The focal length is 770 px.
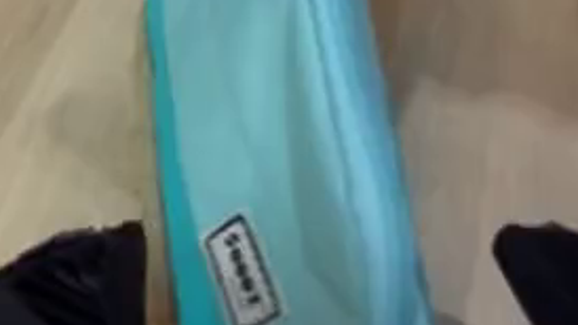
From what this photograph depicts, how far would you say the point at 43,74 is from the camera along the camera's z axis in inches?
12.12

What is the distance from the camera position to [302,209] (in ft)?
0.68

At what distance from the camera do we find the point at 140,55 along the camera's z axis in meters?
0.32

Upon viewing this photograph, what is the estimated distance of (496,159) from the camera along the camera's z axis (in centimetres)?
31.6

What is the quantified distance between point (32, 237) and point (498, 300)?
165 mm

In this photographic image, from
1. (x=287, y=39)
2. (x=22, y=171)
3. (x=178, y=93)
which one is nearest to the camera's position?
(x=287, y=39)

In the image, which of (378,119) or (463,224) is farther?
(463,224)

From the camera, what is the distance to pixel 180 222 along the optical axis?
247mm

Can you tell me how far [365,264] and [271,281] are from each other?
0.03 meters

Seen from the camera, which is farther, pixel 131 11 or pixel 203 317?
pixel 131 11

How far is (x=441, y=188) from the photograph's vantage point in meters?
0.30

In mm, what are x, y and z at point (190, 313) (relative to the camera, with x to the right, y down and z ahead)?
(-30, 47, 236)

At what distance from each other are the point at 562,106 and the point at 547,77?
0.051ft

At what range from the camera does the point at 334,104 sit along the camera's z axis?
202mm

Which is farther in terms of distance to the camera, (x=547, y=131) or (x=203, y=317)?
(x=547, y=131)

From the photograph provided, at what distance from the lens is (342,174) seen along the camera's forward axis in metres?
0.20

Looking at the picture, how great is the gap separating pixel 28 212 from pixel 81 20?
0.10 metres

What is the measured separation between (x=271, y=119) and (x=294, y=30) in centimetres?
2.5

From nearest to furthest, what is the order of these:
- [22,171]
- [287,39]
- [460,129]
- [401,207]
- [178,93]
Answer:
[401,207] → [287,39] → [178,93] → [22,171] → [460,129]

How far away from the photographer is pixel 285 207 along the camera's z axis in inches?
8.26

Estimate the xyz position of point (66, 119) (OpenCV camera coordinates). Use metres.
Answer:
(-0.088, -0.017, 0.298)

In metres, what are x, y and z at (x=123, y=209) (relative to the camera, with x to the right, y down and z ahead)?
(-0.061, 0.018, 0.279)

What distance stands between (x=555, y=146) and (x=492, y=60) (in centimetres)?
4.7
